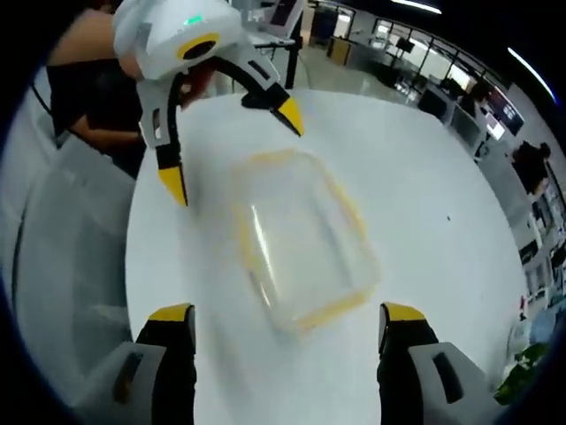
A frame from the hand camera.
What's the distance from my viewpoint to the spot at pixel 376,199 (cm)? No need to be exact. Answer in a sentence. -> I'd estimate 29 centimetres.
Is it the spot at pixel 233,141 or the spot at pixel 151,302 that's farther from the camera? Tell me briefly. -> Farther: the spot at pixel 233,141
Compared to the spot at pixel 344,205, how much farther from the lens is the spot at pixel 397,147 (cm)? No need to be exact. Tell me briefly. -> About 11 centimetres.
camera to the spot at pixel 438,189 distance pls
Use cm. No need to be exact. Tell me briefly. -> About 34 centimetres from the camera.
